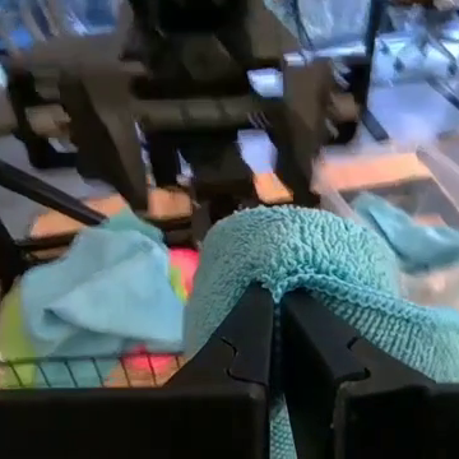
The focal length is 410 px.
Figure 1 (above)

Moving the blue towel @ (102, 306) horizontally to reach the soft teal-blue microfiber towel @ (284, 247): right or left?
right
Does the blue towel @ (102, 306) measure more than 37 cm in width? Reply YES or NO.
NO.
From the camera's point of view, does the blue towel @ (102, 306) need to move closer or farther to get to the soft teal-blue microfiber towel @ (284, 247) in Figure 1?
closer
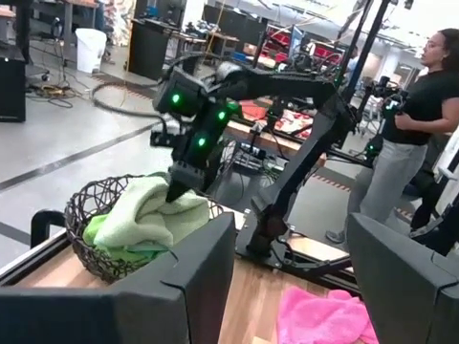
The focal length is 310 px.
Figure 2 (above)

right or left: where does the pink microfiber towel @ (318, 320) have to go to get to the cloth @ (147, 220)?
left
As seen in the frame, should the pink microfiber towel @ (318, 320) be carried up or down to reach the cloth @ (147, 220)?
up
